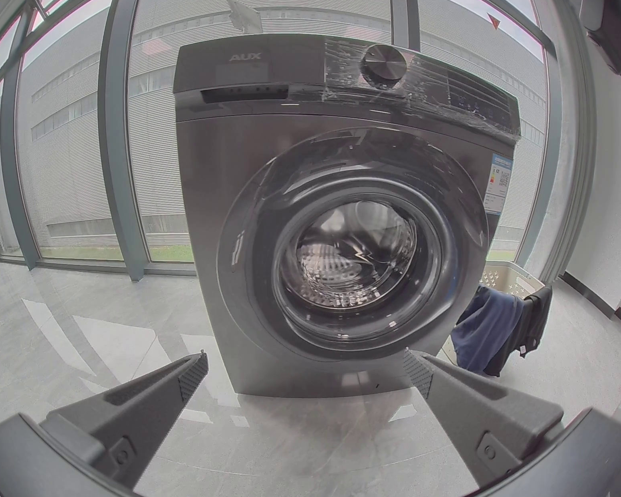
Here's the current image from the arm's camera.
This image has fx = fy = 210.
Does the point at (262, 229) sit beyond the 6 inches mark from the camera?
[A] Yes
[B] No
A
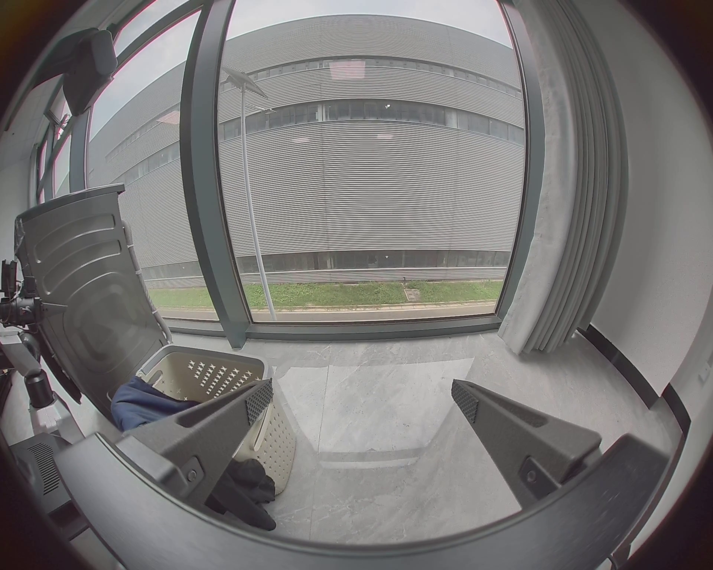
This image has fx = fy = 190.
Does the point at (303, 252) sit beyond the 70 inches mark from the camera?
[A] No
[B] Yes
A
